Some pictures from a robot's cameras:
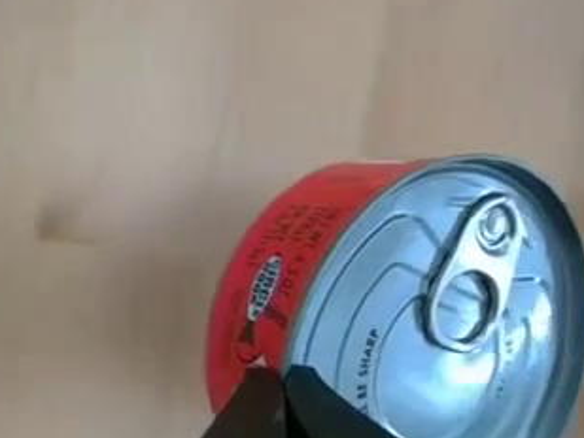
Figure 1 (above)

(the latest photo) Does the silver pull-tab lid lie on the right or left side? right
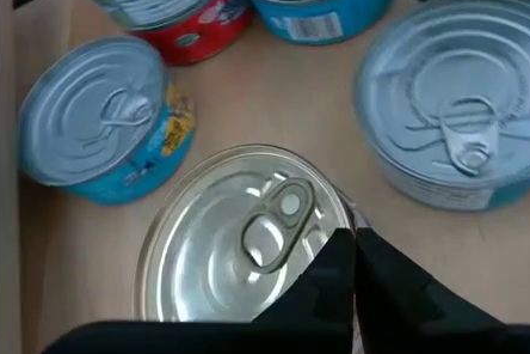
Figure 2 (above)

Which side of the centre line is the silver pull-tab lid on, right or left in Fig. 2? right
